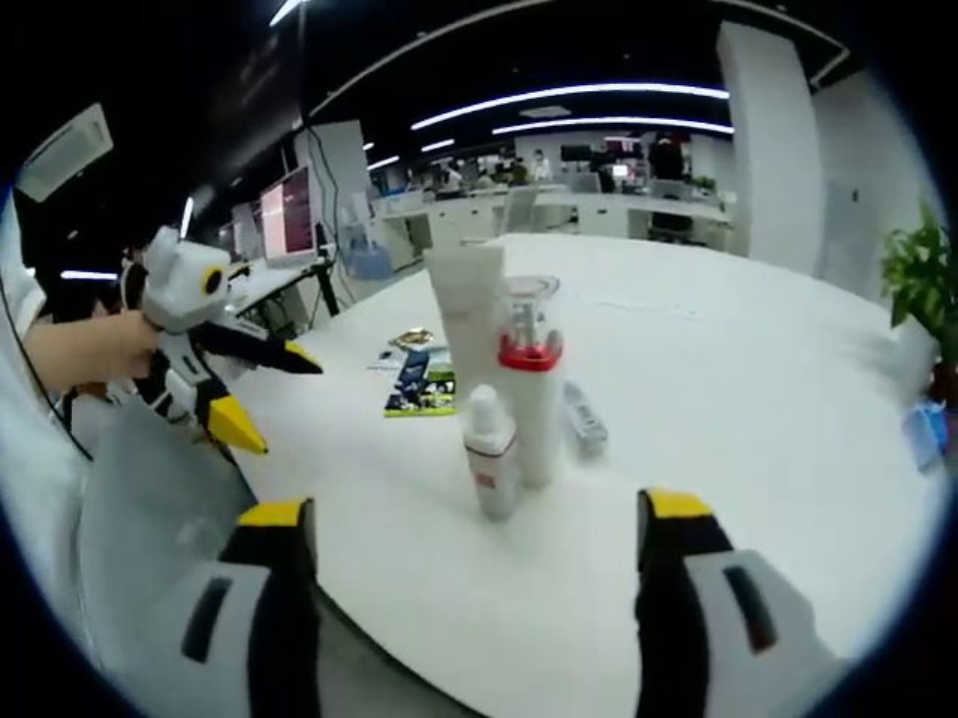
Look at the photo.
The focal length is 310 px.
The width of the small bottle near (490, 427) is 0.03 m.
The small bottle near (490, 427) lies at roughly 0.18 m from the camera.
